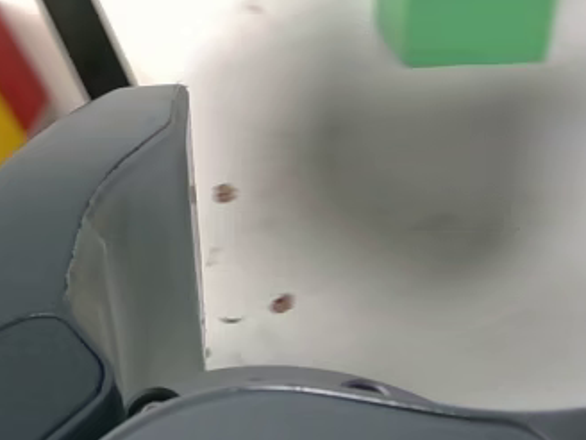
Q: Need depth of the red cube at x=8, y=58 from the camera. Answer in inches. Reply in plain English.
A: The distance between the lens and the red cube at x=8, y=58 is 8.3 inches.
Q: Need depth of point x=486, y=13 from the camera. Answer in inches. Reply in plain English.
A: The distance between the lens and point x=486, y=13 is 7.5 inches.
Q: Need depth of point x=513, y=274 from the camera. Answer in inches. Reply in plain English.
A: The distance between the lens and point x=513, y=274 is 11.4 inches.
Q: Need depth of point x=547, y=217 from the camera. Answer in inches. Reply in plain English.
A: The distance between the lens and point x=547, y=217 is 10.9 inches.
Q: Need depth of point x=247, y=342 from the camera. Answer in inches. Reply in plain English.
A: The distance between the lens and point x=247, y=342 is 11.7 inches.
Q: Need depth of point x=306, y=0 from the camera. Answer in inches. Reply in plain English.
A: The distance between the lens and point x=306, y=0 is 8.9 inches.
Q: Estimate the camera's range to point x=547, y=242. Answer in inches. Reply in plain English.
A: Point x=547, y=242 sits 11.1 inches from the camera.
